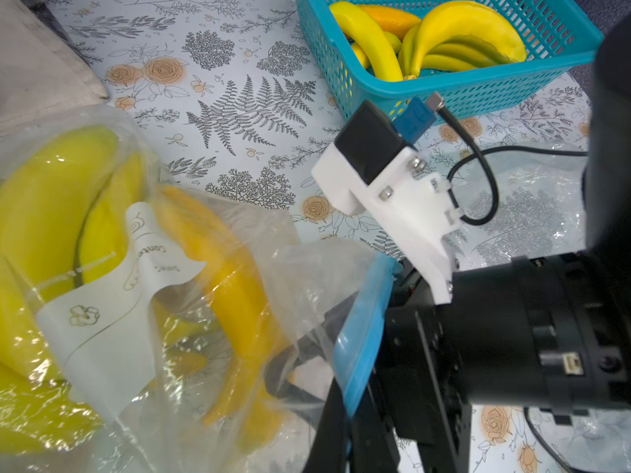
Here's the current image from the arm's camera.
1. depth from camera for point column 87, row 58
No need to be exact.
About 31 centimetres.
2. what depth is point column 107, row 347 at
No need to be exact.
The depth is 15 centimetres.
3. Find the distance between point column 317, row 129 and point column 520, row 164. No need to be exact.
Roughly 28 centimetres in a straight line.
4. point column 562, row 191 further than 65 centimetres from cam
nope
